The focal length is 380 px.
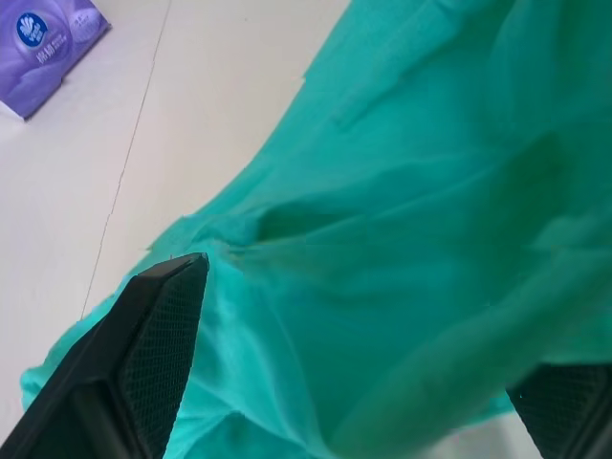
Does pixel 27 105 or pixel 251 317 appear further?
pixel 27 105

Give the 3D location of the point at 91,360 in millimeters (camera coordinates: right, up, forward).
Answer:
(-36, -21, 61)

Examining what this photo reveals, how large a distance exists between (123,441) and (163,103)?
26.1 centimetres

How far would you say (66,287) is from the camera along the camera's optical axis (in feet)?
0.72

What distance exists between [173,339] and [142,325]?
1.4 cm

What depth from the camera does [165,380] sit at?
7.5 cm

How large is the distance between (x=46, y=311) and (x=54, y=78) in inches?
9.54

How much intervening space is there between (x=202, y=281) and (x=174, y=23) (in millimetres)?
321

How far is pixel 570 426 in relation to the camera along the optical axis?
0.07 m

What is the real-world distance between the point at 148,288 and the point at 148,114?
239 mm

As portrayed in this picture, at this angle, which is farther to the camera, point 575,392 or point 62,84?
point 62,84

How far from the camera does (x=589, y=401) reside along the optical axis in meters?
0.06

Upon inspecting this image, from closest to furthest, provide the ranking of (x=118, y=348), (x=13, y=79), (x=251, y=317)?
(x=118, y=348) → (x=251, y=317) → (x=13, y=79)

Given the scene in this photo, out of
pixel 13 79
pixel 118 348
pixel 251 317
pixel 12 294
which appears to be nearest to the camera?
pixel 118 348

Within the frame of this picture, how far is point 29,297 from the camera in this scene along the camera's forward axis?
0.22 m

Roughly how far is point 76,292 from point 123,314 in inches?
6.96

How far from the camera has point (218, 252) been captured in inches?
4.50

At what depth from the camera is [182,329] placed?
85 mm

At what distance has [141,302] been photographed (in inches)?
2.78

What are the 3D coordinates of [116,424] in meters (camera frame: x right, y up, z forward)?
(-0.031, -0.031, 0.061)

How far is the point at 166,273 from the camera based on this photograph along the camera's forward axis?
0.267 ft

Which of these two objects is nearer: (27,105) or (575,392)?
(575,392)

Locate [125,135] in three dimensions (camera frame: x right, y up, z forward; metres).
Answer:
(-0.133, 0.071, 0.272)
